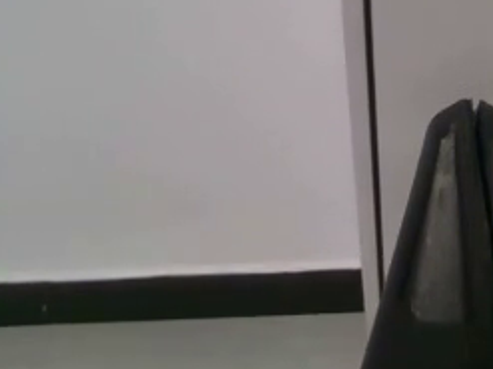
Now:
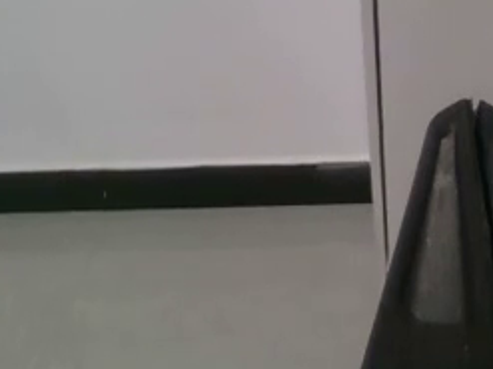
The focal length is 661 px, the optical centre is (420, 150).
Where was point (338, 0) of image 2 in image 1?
[324, 89]
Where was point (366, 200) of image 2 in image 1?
[358, 308]
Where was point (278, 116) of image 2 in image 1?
[253, 220]
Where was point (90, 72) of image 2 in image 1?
[16, 174]
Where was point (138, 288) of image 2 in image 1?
out of view
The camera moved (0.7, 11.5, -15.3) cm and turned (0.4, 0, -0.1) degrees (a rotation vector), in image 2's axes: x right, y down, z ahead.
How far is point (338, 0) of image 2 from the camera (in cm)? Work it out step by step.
In image 1: (324, 89)
Lens distortion: small
Without the rotation = (324, 89) rotated by (-0.4, 0, 0.1) degrees = (324, 93)
Parallax in y = 93 - 0 = 93 px
Pixels from centre = 93 - 150 = -57 px
Depth = (focal length × move down - pixels from centre × move ahead) / parallax = (661 × 11.5 - (-57) × (-15.3)) / 93 = (7601.5 - 872.1) / 93 = 6729.4 / 93 = 72.4 cm
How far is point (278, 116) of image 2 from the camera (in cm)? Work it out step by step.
In image 1: (253, 220)
Lens distortion: small
Without the rotation = (253, 220) rotated by (-0.4, 0, 0.1) degrees = (253, 224)
Parallax in y = 224 - 116 = 108 px
Pixels from centre = 224 - 150 = 74 px
Depth = (focal length × move down - pixels from centre × move ahead) / parallax = (661 × 11.5 - 74 × (-15.3)) / 108 = (7601.5 - (-1132.2)) / 108 = 8733.7 / 108 = 80.9 cm
